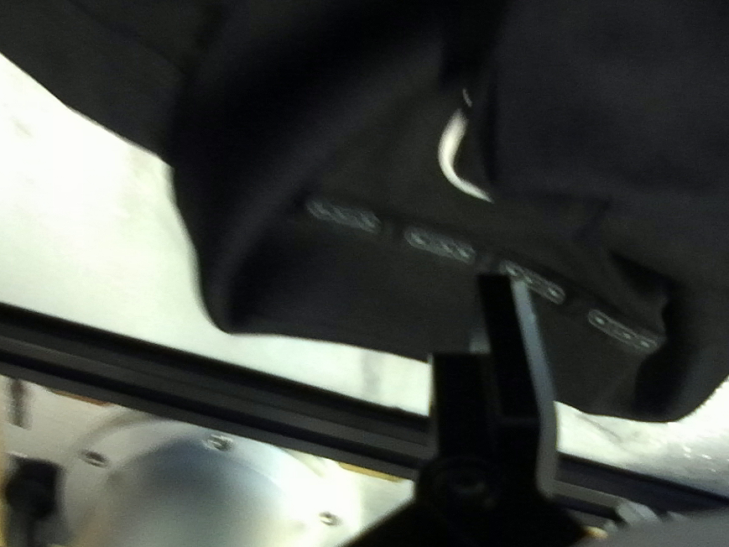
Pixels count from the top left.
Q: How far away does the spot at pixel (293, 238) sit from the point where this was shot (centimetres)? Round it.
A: About 28 cm
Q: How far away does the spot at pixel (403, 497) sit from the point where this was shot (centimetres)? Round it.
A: About 36 cm
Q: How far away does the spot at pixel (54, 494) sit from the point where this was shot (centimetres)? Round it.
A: About 38 cm
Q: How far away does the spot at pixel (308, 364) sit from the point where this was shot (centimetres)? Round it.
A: About 33 cm
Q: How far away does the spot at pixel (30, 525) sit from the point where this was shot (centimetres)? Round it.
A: About 39 cm
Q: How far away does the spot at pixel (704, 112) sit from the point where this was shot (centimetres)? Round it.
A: About 23 cm
